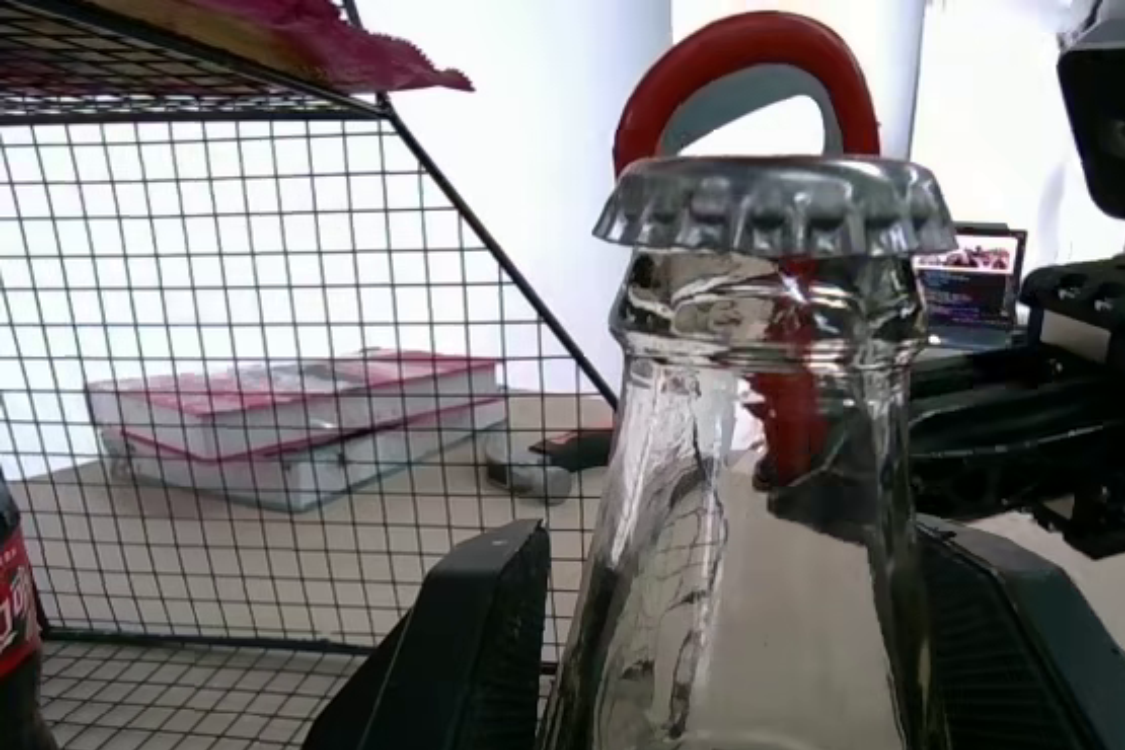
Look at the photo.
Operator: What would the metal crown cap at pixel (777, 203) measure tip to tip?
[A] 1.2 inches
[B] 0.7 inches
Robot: [A] 1.2 inches
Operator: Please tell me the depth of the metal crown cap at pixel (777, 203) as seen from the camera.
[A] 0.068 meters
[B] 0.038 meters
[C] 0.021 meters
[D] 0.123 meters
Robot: [A] 0.068 meters
